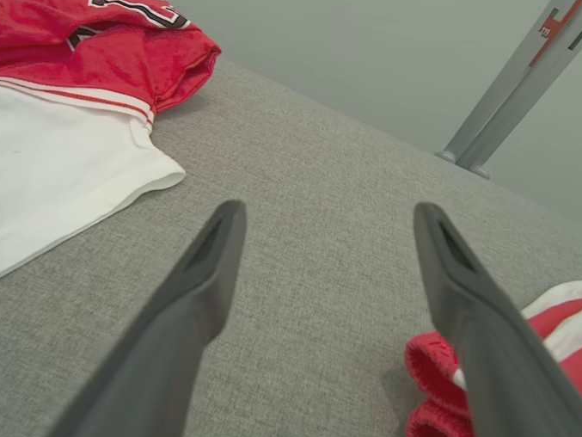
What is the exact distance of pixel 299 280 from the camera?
235mm

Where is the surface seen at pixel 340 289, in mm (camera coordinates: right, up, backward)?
(29, -40, -239)

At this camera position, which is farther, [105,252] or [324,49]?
[324,49]

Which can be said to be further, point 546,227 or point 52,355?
point 546,227

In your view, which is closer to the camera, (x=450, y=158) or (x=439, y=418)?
(x=439, y=418)

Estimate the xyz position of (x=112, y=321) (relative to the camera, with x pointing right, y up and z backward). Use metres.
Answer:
(-0.078, -0.045, -0.191)

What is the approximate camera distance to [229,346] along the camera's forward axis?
199 millimetres

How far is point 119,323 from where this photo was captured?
0.191 metres

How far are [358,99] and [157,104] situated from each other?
0.453 metres

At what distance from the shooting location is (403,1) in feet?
1.828

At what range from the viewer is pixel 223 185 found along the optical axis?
0.874ft

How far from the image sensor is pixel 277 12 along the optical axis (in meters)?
0.605

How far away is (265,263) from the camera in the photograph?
23.6cm

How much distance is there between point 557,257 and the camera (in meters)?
0.340

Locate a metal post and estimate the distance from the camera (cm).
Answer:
(566, 24), 53.2 cm

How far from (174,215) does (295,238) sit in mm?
71

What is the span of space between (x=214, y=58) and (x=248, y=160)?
7.9 cm

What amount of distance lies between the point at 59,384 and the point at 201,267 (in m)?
0.126
